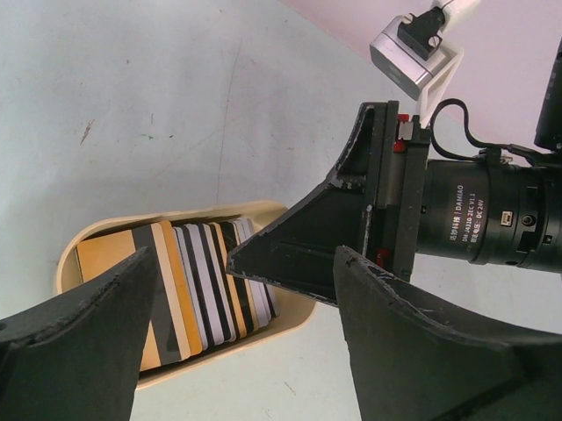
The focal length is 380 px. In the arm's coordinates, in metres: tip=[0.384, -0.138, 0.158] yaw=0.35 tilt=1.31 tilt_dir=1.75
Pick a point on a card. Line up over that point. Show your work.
Card: at (170, 239)
Where the gripper would land: (135, 302)
Gap right in the image ≈ 0.005 m
Gap up in the image ≈ 0.033 m
Image right, in the arm's axes = (cos(yaw), sin(yaw)) = (cos(0.35), sin(0.35)) = (0.939, 0.343)
Image up, in the arm's axes = (-sin(yaw), cos(yaw)) = (-0.343, 0.939)
Move = gap right * image right + gap up * image up = 0.005 * (0.939, 0.343) + 0.033 * (-0.343, 0.939) = (-0.007, 0.033) m
Goal = tip + move = (0.384, -0.138) + (-0.007, 0.033) = (0.377, -0.105) m
Distance to move = sqrt((-0.007)^2 + 0.033^2) = 0.034 m
Lined up already (within 0.02 m)? 0.034 >= 0.02, so no
